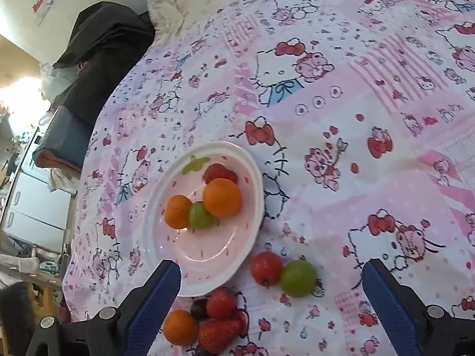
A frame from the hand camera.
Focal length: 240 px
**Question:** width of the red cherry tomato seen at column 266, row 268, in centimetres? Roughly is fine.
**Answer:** Something like 3 cm.

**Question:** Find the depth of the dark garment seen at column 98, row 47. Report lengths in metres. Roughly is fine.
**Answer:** Approximately 0.77 m.

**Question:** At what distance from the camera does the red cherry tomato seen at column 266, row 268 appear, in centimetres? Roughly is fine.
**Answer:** About 21 cm.

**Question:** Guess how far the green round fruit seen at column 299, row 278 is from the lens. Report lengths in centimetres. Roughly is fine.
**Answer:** Close to 19 cm.

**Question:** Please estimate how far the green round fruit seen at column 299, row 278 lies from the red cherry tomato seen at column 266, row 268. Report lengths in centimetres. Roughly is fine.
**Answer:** Somewhere around 3 cm.

